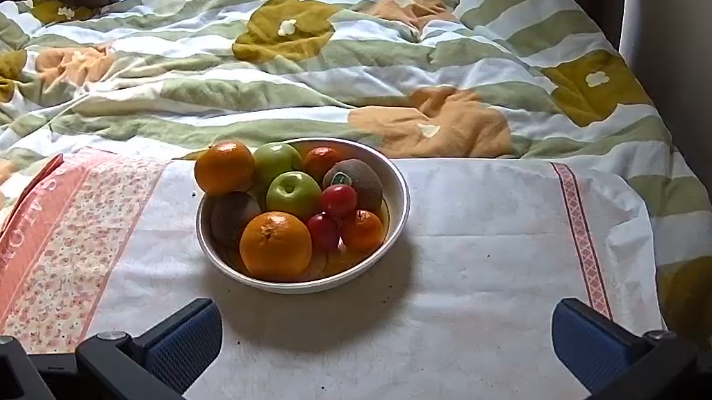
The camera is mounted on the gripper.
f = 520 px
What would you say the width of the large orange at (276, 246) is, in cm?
6.1 cm

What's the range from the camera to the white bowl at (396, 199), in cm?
48.8 cm

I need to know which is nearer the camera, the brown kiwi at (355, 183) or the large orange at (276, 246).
the large orange

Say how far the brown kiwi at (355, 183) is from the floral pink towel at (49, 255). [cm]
34.6 cm

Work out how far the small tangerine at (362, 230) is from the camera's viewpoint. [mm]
451 mm

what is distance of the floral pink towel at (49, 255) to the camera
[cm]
47.7 cm

